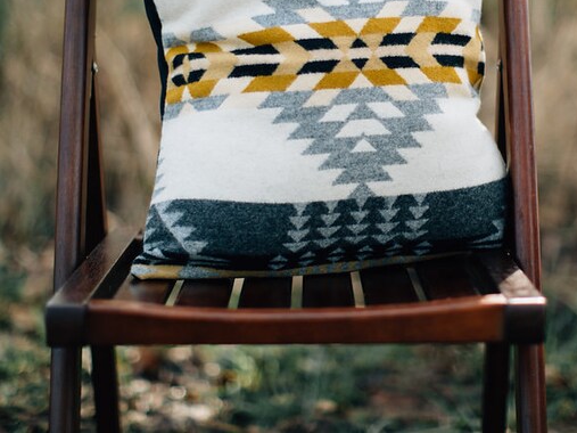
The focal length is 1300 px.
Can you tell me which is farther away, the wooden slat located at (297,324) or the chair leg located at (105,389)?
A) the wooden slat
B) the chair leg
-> B)
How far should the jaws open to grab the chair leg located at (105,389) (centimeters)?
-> 2.8 cm
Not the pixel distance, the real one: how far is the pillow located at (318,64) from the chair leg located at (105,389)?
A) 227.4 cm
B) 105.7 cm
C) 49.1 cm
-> C)
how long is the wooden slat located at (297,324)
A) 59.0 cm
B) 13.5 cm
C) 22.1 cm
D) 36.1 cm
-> D)
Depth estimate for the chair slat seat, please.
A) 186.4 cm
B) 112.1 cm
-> B)
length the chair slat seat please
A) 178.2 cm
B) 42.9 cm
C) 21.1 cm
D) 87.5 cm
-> B)
